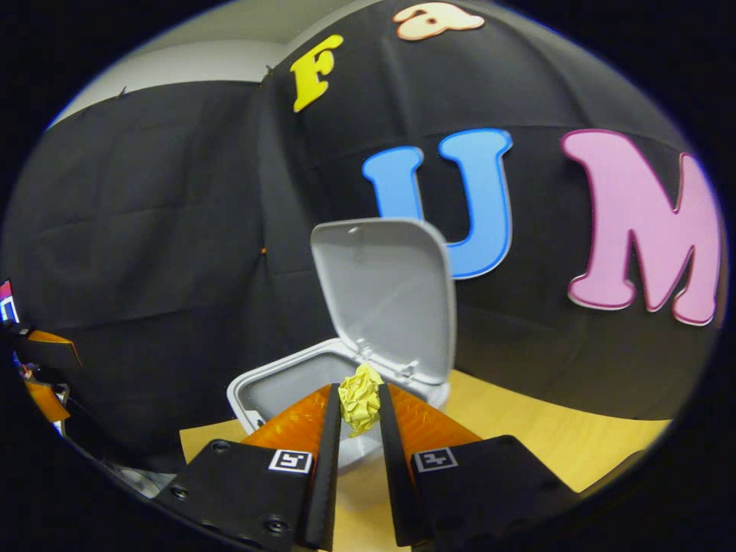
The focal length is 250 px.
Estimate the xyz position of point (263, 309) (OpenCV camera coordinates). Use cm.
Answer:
(-38.5, 13.9, 84.1)

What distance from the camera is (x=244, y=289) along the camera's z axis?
0.803 metres

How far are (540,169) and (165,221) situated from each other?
3.217ft

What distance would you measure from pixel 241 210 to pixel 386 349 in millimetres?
728

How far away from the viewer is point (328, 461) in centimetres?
6.3

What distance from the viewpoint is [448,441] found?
0.073 meters

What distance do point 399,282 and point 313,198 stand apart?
0.623 meters

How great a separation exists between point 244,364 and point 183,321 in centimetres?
32.2

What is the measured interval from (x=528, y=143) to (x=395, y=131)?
271mm

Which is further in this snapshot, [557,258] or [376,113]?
[376,113]

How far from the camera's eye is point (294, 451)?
0.062 m

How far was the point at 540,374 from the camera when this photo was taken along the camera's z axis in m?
0.372

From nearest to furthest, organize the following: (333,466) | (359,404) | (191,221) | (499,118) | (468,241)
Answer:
(333,466) < (359,404) < (499,118) < (468,241) < (191,221)

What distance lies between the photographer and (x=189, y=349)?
701 mm

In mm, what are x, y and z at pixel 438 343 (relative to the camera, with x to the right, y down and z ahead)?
(69, 73, 220)

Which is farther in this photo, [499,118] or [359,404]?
[499,118]

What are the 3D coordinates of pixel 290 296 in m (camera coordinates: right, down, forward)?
(-0.262, 0.077, 0.797)

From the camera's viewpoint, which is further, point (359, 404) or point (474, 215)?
point (474, 215)

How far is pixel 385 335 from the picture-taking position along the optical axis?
0.279 metres

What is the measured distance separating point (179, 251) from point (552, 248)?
3.204ft

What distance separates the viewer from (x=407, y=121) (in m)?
0.396

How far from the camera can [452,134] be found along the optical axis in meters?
0.348

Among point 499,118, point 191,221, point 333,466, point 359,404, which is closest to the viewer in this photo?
point 333,466
